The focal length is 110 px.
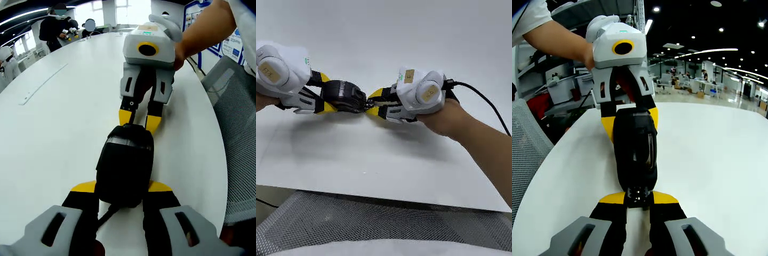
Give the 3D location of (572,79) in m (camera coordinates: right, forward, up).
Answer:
(-0.716, 0.974, 0.536)

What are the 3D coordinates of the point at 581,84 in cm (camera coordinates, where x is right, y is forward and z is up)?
(-62.4, 104.0, 47.2)

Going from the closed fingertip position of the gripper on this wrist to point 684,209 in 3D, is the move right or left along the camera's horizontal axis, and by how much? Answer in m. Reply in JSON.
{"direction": "right", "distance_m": 0.048}

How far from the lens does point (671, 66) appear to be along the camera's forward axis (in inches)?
197.64

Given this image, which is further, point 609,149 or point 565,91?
point 565,91

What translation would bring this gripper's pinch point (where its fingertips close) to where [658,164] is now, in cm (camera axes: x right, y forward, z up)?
(2.6, 4.3, 1.4)

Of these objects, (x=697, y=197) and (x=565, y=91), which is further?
(x=565, y=91)

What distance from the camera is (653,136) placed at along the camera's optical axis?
0.114 metres

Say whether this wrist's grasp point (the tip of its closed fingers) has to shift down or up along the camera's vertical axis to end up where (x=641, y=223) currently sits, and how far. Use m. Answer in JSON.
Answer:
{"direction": "down", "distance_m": 0.030}

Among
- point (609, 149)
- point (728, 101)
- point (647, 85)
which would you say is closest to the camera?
point (647, 85)

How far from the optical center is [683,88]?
4.371 meters

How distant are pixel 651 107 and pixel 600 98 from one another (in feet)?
0.249

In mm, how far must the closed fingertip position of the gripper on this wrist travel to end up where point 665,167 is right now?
54

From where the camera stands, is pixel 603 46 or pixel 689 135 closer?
pixel 603 46

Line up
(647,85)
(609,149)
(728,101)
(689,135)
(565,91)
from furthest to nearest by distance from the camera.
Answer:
(728,101) → (565,91) → (689,135) → (609,149) → (647,85)

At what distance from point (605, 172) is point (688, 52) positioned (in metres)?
6.219

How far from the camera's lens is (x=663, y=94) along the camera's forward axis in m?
3.777

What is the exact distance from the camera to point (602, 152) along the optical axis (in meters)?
0.197

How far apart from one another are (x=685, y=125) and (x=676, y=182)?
0.176 metres

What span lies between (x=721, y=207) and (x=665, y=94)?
4.090 meters

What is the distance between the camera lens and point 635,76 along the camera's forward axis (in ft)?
0.526

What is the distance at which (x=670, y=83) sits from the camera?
168.47 inches

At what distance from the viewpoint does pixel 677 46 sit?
4.003m

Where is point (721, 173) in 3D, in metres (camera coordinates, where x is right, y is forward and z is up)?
(0.132, 0.135, -0.070)

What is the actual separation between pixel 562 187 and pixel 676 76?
5541 millimetres

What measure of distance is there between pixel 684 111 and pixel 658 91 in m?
4.065

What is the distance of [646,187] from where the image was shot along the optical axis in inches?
4.35
